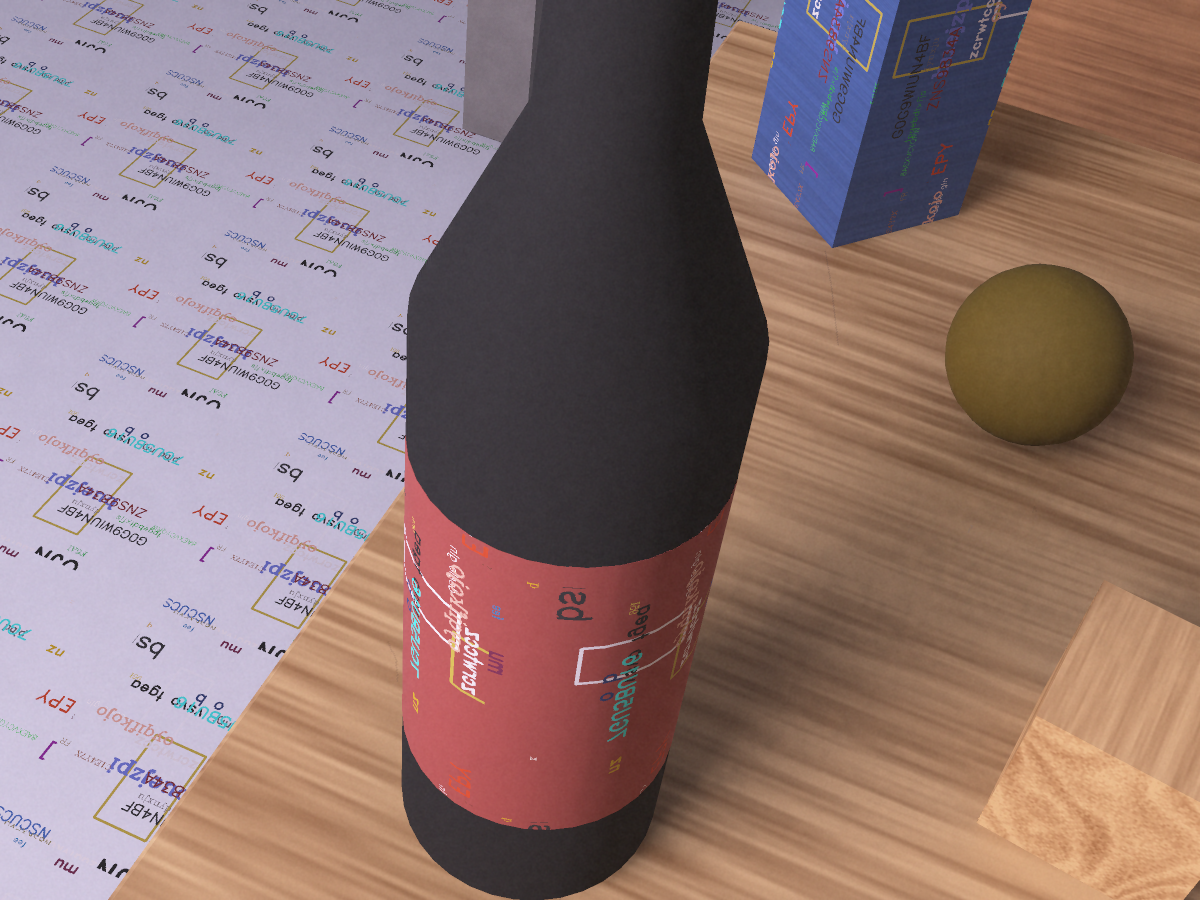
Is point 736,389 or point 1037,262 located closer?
point 736,389

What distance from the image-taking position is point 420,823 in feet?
1.399

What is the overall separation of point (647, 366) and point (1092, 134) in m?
0.509

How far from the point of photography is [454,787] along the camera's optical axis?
395mm

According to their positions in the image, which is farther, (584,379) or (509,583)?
(509,583)

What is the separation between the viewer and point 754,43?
29.41 inches

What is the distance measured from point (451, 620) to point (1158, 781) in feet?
0.653

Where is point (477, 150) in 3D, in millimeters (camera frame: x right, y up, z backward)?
(-139, 340, -1719)

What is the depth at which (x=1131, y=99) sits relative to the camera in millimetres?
884

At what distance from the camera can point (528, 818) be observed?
39.3 centimetres

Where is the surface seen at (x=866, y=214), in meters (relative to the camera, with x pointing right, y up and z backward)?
(0.112, 0.099, -0.636)

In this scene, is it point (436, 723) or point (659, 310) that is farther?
point (436, 723)

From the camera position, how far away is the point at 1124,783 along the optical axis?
41.3 centimetres

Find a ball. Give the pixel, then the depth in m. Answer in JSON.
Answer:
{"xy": [1039, 354], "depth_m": 0.525}

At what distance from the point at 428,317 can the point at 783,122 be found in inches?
15.02

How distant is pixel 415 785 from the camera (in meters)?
0.417

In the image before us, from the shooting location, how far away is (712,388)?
0.972ft
